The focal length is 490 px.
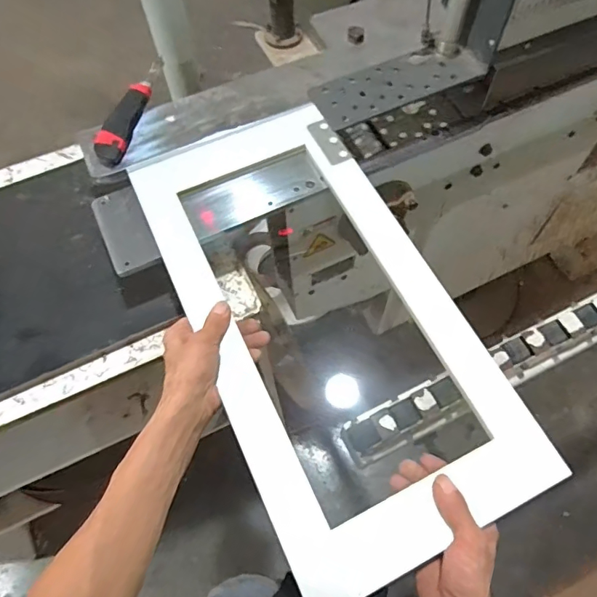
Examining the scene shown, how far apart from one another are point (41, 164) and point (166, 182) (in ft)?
0.999

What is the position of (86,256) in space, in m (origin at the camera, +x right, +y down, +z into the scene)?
(-0.298, -0.060, 0.696)

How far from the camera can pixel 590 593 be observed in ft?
3.714

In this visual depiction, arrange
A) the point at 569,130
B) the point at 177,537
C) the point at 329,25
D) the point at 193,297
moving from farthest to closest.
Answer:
the point at 177,537 → the point at 569,130 → the point at 329,25 → the point at 193,297

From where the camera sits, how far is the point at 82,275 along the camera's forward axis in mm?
682

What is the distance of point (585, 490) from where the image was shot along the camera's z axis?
1254 millimetres

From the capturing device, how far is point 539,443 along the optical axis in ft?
1.563

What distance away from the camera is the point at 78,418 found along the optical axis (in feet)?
2.688

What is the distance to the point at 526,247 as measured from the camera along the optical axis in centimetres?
129.9

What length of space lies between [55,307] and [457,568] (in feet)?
1.858

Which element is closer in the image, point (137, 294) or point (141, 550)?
point (141, 550)

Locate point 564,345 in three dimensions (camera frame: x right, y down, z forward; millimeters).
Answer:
(309, 54, 555)

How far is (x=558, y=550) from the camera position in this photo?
1217 millimetres

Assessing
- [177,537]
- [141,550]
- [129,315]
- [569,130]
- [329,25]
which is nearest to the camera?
[141,550]

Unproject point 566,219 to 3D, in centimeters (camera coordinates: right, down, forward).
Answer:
(70.3, -20.8, 125.1)

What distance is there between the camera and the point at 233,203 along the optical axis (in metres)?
0.642

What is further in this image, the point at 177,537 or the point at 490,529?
the point at 177,537

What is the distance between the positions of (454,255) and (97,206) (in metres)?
0.756

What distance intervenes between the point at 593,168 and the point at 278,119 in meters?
0.785

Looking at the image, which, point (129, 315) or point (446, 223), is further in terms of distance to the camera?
point (446, 223)

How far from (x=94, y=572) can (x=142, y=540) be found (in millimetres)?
43

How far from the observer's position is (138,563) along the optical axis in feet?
1.417

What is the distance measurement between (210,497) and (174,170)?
1.009 m
